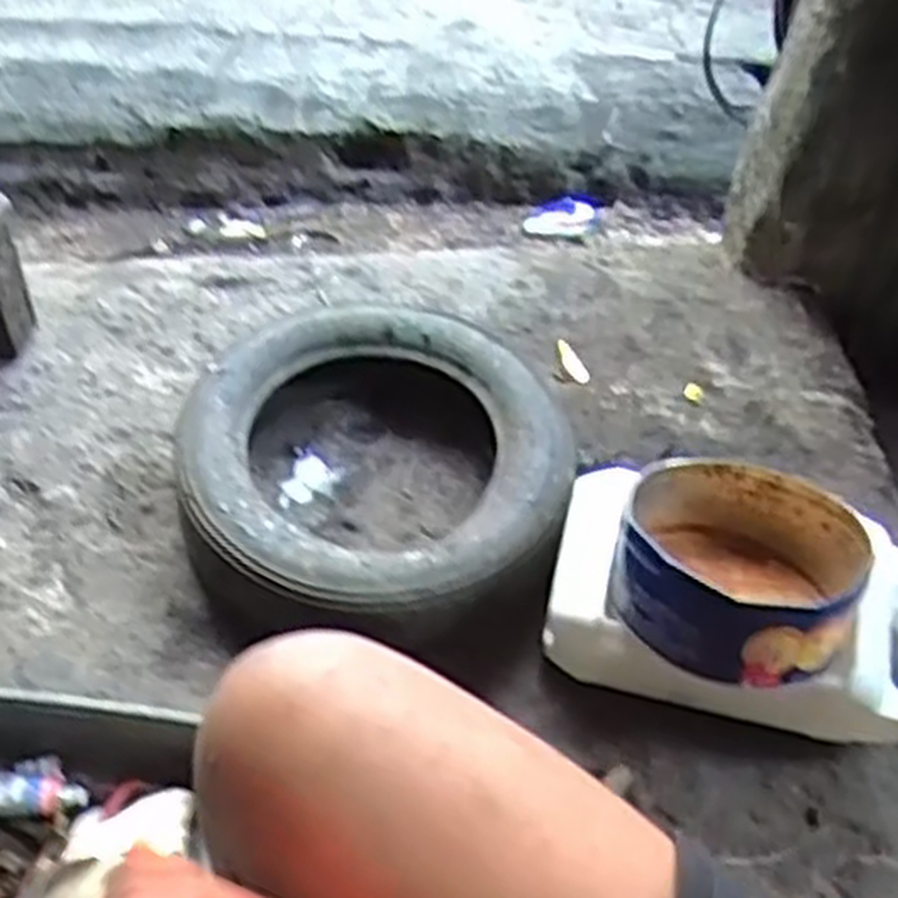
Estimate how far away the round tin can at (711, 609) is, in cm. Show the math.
Endpoints: (612, 568), (871, 568)
Actual size: about 21.3 cm
Size in the image = 871 - 612 = 259 px
Focal length: about 1080 px
Depth = focal length * actual size / size in the image = 1080 * 21.3 / 259 = 88.8 cm
